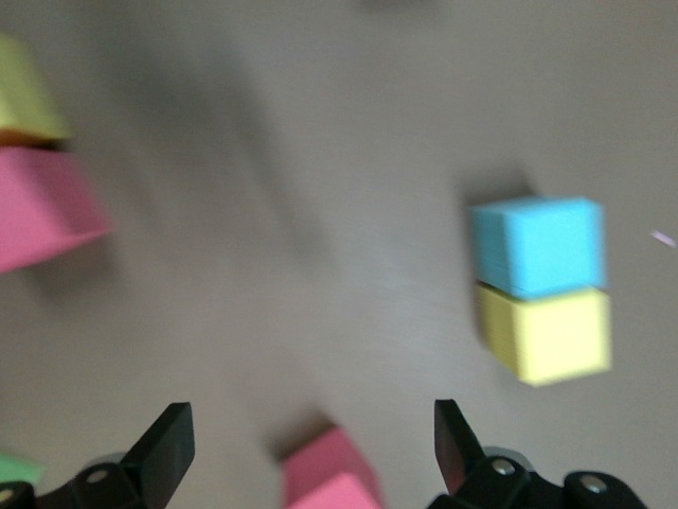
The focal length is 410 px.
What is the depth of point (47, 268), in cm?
29.1
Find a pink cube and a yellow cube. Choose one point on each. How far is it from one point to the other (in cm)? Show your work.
Pink cube: pixel (328, 474), depth ≈ 29.3 cm
Yellow cube: pixel (552, 339), depth ≈ 28.8 cm
Offset across the image ≈ 18.6 cm
Depth offset = 29.3 - 28.8 = 0.5 cm
Straight-line distance = sqrt(offset across the image^2 + depth offset^2) = sqrt(18.6^2 + 0.5^2) = 18.6 cm
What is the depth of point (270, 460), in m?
0.342
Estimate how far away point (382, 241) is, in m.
0.320
